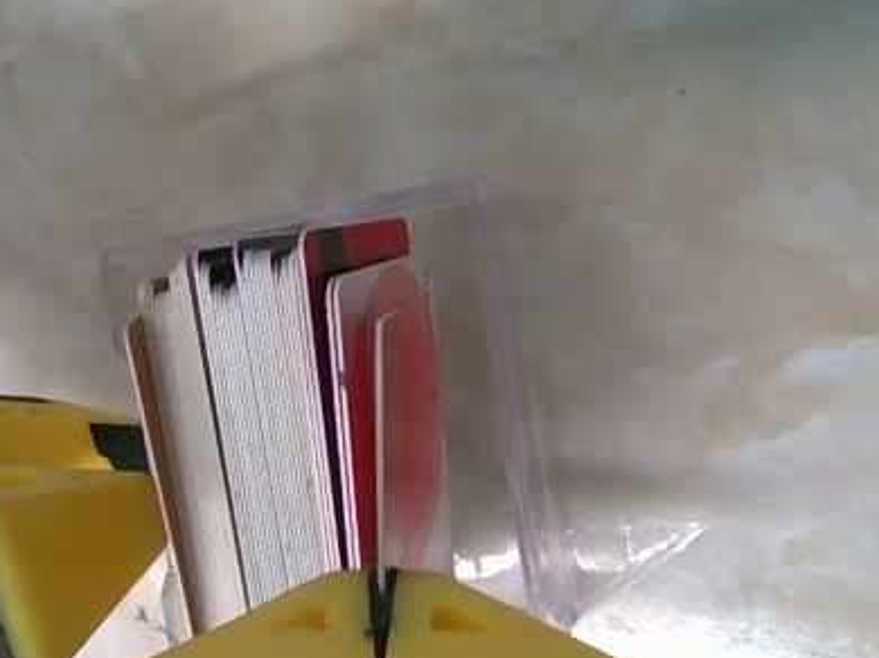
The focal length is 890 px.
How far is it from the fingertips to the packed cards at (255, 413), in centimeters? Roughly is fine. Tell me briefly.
About 6 cm straight-line.
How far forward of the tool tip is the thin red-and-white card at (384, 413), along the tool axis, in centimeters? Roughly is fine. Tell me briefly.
4 cm ahead.
